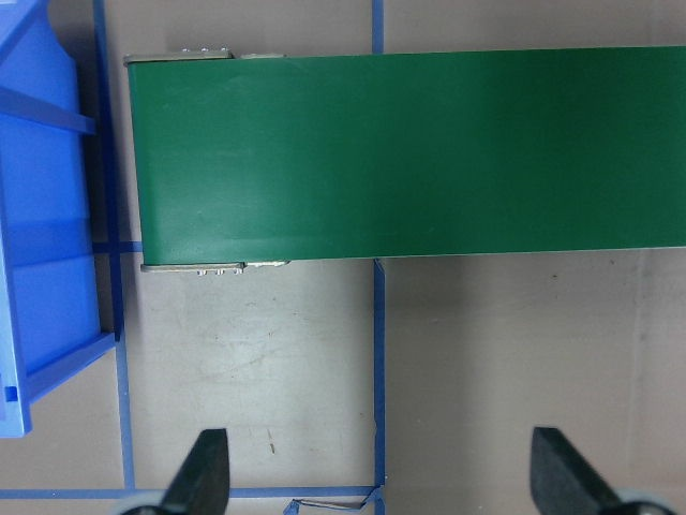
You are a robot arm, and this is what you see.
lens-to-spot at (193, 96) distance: 0.37m
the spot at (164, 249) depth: 0.38m
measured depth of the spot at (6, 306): 0.31m
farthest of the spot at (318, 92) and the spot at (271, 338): the spot at (271, 338)
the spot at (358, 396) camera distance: 0.47m
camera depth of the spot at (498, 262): 0.45m
